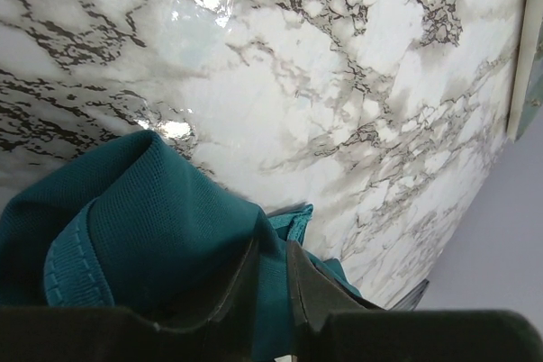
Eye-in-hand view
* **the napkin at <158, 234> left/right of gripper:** left
